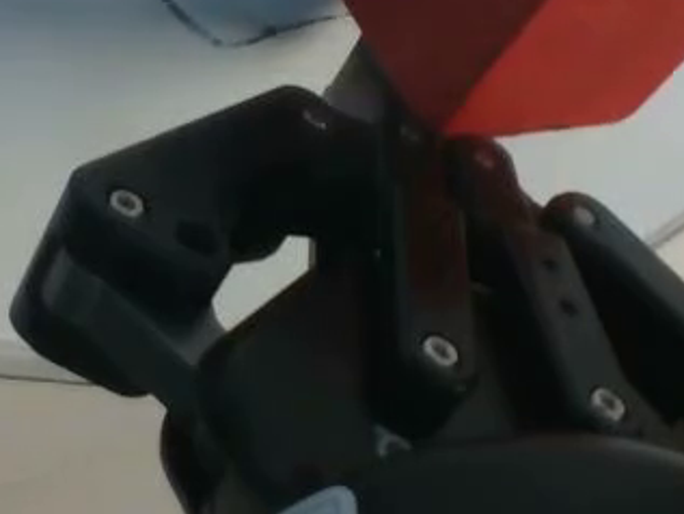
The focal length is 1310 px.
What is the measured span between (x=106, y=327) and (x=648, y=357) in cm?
7.3

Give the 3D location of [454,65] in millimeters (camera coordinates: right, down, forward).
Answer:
(17, -30, 207)

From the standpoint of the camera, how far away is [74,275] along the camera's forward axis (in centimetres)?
15.5

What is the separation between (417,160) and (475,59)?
0.026 metres

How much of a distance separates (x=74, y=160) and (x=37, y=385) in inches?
4.73

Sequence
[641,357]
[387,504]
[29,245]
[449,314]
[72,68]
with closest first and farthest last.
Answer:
1. [387,504]
2. [449,314]
3. [641,357]
4. [72,68]
5. [29,245]

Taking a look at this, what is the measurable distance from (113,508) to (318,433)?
15.65 inches

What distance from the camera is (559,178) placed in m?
0.425

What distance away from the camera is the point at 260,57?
291mm

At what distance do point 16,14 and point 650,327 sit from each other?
5.20 inches

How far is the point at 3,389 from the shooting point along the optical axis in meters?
0.384

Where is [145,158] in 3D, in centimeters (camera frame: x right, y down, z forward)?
(-2.5, -1.2, 16.5)

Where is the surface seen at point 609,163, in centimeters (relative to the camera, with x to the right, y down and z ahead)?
(8.6, -3.0, 43.3)

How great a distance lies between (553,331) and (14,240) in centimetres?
19.0

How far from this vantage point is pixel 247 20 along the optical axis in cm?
27.7

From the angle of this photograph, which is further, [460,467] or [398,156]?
[398,156]

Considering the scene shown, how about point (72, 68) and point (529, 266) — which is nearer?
point (529, 266)

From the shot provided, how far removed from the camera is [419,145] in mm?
191

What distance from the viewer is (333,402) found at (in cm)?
14.1

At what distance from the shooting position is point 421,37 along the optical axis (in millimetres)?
214

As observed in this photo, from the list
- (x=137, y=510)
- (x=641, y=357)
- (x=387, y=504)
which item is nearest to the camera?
(x=387, y=504)

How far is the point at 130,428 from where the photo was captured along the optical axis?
1.490 feet

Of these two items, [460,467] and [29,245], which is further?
[29,245]
